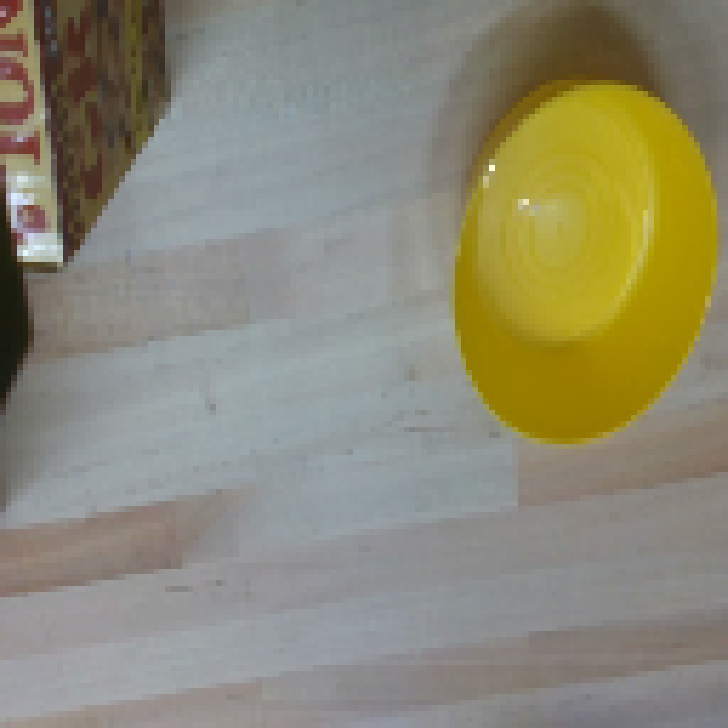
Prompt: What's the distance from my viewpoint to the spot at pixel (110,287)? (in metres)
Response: 0.334 metres

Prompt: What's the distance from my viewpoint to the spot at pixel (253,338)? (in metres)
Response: 0.348 metres

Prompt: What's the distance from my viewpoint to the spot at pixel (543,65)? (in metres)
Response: 0.310 metres

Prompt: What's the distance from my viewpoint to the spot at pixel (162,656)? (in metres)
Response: 0.424 metres

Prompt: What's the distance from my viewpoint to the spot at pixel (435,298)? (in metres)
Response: 0.346 metres

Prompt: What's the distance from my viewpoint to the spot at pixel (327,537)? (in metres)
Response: 0.397 metres

